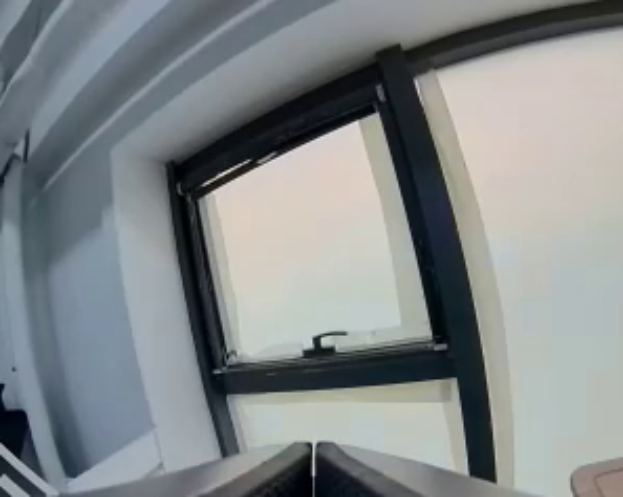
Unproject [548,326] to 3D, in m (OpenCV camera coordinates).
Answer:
(0.635, 0.190, 0.710)

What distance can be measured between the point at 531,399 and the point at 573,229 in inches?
18.83

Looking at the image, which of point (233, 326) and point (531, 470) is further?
point (233, 326)

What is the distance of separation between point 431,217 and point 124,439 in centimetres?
128.7

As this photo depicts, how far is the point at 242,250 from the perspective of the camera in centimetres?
117.2

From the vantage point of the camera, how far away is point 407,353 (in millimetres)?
822

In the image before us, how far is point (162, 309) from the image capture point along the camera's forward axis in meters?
1.05

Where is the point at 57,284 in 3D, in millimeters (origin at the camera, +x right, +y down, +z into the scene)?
(-1165, 128, 1231)

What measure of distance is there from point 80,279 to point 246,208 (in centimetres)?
73.0

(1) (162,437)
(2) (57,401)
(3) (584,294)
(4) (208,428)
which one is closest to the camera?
(3) (584,294)

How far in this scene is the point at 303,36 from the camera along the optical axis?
75.4 centimetres

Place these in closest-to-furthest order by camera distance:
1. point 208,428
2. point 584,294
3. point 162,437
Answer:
1. point 584,294
2. point 162,437
3. point 208,428

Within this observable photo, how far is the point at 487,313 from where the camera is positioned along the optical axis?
78.1cm

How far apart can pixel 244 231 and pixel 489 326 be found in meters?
0.88

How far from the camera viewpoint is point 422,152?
0.80 meters

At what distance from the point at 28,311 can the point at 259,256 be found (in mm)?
1200

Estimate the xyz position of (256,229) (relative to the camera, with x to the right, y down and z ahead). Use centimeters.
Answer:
(-19.7, -7.0, 114.5)

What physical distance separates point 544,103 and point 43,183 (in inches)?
82.81

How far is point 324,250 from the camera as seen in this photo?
1.02 metres

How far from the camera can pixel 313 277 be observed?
1035 millimetres

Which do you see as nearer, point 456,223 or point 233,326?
point 456,223

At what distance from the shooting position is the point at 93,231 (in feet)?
3.50

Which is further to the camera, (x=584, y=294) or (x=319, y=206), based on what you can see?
(x=319, y=206)
